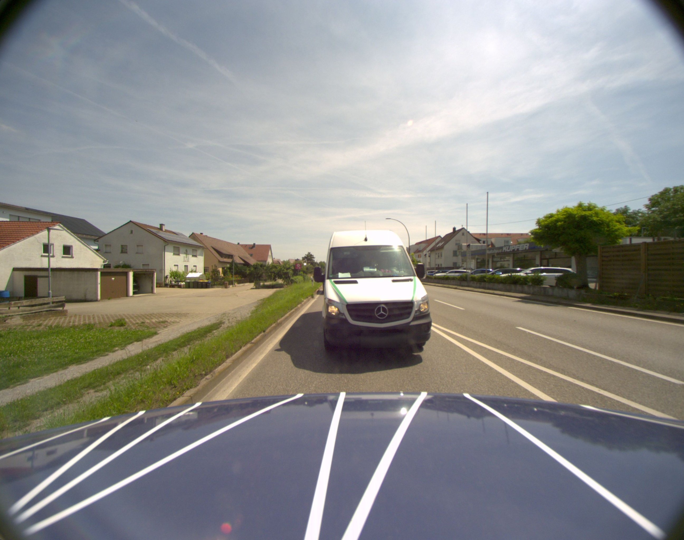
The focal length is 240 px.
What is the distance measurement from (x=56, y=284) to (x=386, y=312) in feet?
87.6

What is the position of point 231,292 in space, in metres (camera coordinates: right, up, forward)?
(-13.03, -2.27, 28.08)

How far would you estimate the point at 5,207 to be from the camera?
25.9 m

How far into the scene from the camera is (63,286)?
18223 millimetres

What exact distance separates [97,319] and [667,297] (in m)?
21.8

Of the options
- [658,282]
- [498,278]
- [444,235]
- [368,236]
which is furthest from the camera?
[444,235]

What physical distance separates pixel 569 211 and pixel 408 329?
12111 mm

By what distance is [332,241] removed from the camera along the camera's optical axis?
5.72m

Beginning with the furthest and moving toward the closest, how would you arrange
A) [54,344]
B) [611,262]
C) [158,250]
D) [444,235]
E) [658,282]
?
[444,235] → [158,250] → [611,262] → [658,282] → [54,344]

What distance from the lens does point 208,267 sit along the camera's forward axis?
50.1m

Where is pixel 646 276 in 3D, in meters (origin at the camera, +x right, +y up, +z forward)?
(9.83, -0.11, 7.80)

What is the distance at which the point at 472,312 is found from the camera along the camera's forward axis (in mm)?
8981

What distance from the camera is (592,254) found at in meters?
10.7

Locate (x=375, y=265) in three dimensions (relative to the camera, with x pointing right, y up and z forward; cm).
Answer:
(82, 19, 622)

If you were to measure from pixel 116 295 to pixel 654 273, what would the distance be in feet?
103

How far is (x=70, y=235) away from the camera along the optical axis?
21.9 metres

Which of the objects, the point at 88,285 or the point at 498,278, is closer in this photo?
the point at 498,278

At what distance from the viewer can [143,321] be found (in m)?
10.5

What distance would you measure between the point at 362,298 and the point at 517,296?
1262cm

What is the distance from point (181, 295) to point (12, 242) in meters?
11.5

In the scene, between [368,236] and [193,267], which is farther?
[193,267]

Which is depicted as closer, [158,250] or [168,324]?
[168,324]

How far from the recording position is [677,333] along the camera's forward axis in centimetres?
561
